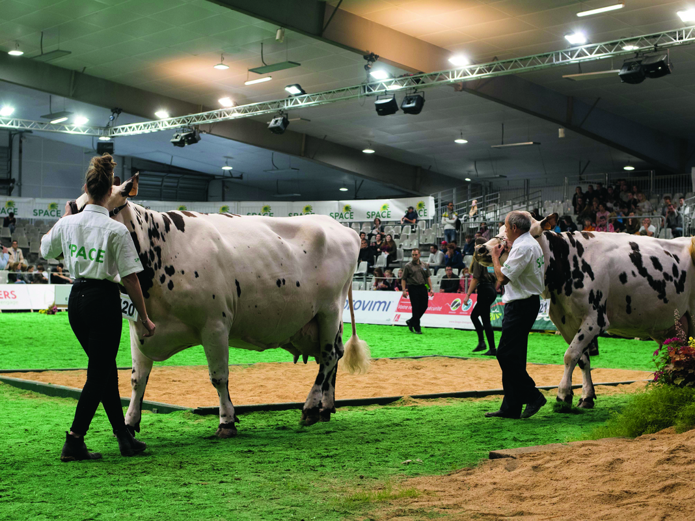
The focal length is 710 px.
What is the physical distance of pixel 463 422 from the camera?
6.44m

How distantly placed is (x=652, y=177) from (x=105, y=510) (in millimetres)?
28548

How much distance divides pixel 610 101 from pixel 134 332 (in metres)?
22.1

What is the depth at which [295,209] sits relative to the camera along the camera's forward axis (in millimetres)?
33462

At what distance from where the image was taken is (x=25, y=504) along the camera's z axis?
3741mm

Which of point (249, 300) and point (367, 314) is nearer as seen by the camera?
point (249, 300)

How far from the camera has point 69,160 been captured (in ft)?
123

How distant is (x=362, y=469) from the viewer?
4.71 metres

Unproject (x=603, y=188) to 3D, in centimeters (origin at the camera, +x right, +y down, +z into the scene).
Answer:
(1008, -284, 2814)

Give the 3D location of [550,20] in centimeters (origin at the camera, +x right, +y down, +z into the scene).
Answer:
(499, -590, 1755)

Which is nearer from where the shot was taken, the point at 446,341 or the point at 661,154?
the point at 446,341

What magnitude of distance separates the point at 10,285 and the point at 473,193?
941 inches

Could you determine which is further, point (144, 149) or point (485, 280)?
point (144, 149)

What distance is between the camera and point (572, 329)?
7628 millimetres

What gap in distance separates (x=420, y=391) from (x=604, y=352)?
6975 millimetres

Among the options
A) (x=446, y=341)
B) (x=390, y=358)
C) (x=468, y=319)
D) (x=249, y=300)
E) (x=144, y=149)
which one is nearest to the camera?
(x=249, y=300)

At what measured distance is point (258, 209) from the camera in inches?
1365

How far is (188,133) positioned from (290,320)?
20893 mm

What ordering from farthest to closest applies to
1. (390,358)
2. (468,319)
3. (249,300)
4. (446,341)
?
(468,319) > (446,341) > (390,358) > (249,300)

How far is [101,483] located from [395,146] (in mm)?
29617

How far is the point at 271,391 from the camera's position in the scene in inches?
330

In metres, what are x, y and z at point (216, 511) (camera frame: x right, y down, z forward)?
(-0.68, 1.30, 3.68)

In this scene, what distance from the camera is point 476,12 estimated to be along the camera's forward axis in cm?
1723
